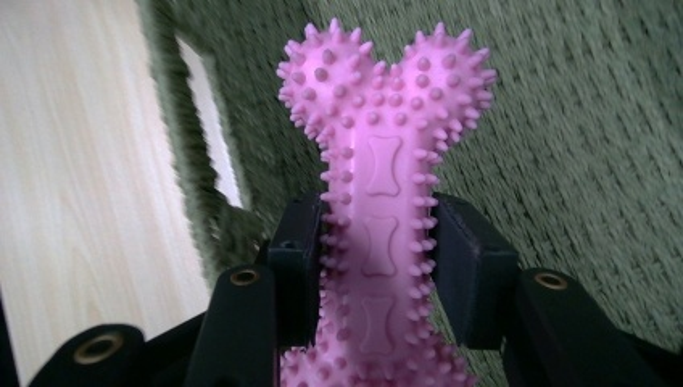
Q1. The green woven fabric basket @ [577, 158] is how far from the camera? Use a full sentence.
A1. From the look of it, the green woven fabric basket @ [577, 158] is 20.2 cm from the camera.

